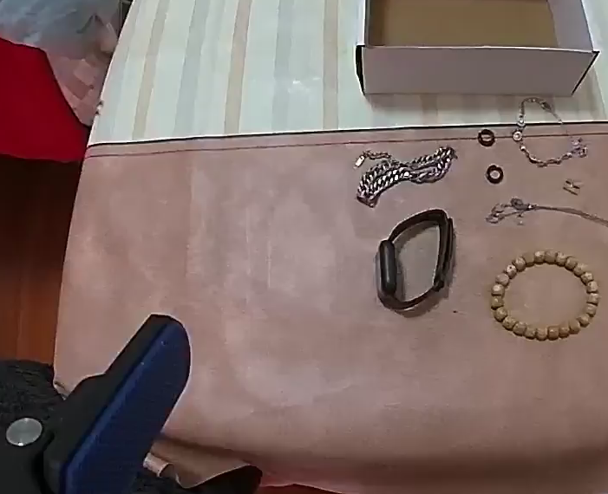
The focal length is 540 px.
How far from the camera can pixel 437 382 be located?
0.357 meters

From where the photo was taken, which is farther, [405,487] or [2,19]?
[2,19]

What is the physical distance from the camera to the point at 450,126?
0.400m

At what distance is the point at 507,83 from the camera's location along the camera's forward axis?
0.382m

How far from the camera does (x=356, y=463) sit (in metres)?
0.360

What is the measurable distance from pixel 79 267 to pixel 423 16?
0.365 m

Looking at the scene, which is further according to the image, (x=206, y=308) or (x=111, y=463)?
(x=206, y=308)

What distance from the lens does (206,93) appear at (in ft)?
1.434

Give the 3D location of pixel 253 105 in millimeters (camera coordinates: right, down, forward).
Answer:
(-43, -115, 428)

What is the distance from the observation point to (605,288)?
13.88 inches

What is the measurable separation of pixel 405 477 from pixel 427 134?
0.265 meters

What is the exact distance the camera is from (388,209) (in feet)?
1.285

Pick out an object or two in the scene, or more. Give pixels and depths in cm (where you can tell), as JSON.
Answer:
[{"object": "small table", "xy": [228, 269], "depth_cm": 39.8}, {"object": "black wristband", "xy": [415, 261], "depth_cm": 38.0}, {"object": "chunky silver chain", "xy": [402, 172]}, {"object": "wooden bead bracelet", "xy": [545, 297]}, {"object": "small clasp", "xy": [572, 185], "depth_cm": 37.4}]

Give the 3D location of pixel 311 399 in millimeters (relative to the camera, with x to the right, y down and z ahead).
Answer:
(3, 108, 367)

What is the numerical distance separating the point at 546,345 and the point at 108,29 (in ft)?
1.759

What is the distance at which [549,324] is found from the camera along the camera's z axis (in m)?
0.354

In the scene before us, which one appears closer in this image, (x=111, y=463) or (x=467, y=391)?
(x=111, y=463)

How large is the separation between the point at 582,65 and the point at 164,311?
369mm
